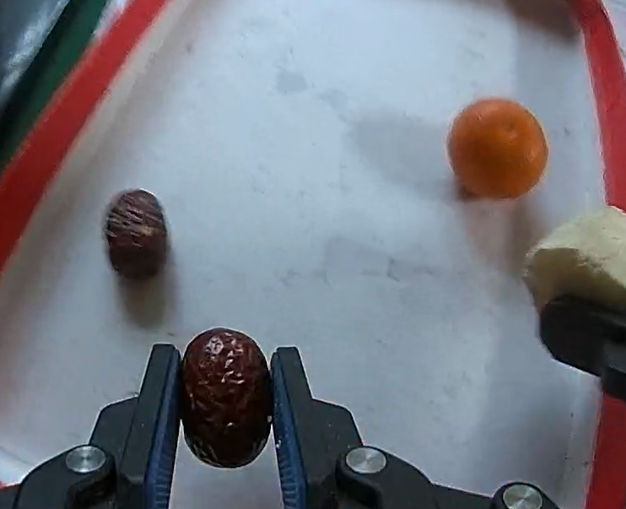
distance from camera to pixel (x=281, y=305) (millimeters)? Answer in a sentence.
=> Pixel (x=281, y=305) has a depth from the camera of 160mm.
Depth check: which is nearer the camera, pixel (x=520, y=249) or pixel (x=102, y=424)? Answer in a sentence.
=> Of pixel (x=520, y=249) and pixel (x=102, y=424), the lower depth value goes to pixel (x=102, y=424).
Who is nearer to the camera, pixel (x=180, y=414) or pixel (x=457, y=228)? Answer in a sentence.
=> Comparing how far pixel (x=180, y=414) and pixel (x=457, y=228) are from the camera, the nearer is pixel (x=180, y=414).
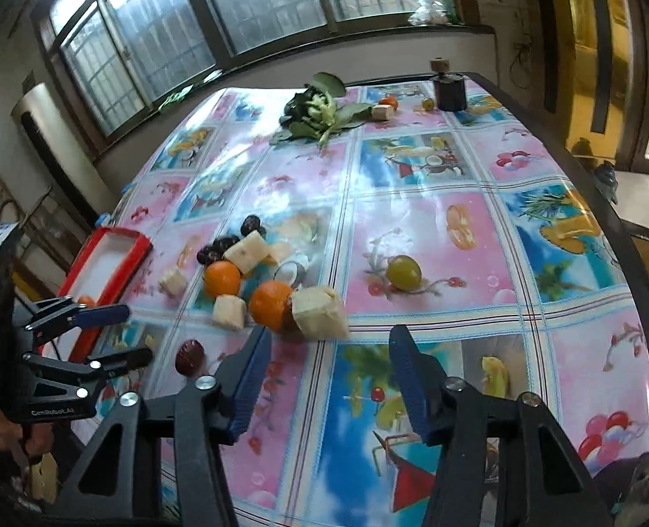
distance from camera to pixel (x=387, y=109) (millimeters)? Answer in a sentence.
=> Pixel (x=387, y=109) has a depth from the camera of 368mm.
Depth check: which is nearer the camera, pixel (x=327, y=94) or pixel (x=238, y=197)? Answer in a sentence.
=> Of pixel (x=327, y=94) and pixel (x=238, y=197), the lower depth value goes to pixel (x=238, y=197).
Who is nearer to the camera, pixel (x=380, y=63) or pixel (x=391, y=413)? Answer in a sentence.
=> Comparing how far pixel (x=380, y=63) and pixel (x=391, y=413) are from the camera, the nearer is pixel (x=391, y=413).
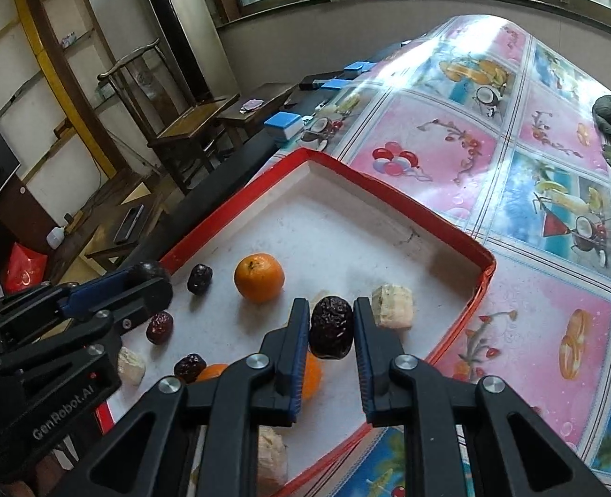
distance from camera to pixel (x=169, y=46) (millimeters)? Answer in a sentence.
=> Pixel (x=169, y=46) has a depth from the camera of 1272mm.
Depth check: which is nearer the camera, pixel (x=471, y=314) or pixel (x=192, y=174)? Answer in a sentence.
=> Of pixel (x=471, y=314) and pixel (x=192, y=174), the lower depth value goes to pixel (x=471, y=314).
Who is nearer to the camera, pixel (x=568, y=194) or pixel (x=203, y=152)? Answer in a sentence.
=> Comparing how far pixel (x=568, y=194) and pixel (x=203, y=152) are from the camera, the nearer is pixel (x=568, y=194).
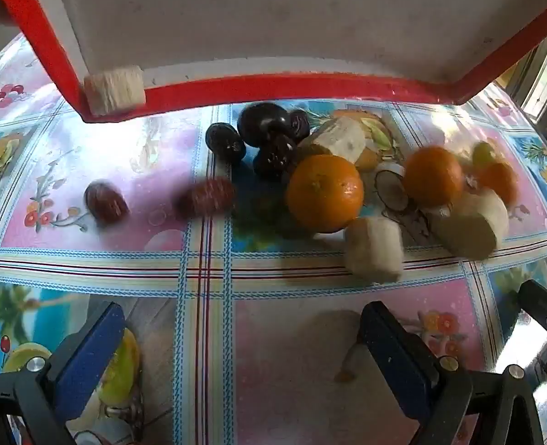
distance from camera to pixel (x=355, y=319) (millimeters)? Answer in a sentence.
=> Pixel (x=355, y=319) has a depth from the camera of 116mm.
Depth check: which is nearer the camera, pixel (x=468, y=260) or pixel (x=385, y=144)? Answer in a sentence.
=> Of pixel (x=468, y=260) and pixel (x=385, y=144), the lower depth value goes to pixel (x=468, y=260).
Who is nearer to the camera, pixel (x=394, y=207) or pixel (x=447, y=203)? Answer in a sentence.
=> Comparing how far pixel (x=394, y=207) and pixel (x=447, y=203) are from the camera, the nearer is pixel (x=447, y=203).
